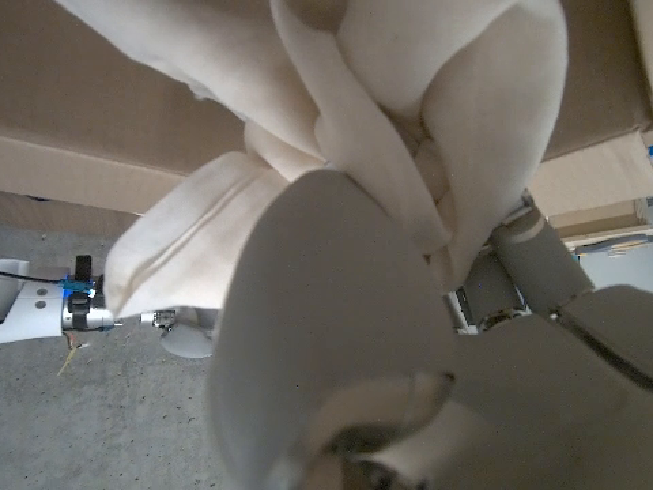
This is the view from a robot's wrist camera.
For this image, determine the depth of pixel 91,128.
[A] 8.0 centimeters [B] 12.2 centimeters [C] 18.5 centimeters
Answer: C
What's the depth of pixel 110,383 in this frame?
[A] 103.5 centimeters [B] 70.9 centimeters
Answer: B
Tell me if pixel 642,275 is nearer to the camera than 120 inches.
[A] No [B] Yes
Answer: B
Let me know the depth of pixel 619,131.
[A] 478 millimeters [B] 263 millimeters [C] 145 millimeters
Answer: C
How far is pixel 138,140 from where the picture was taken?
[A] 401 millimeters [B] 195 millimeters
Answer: B
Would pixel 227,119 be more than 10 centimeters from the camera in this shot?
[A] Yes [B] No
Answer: A
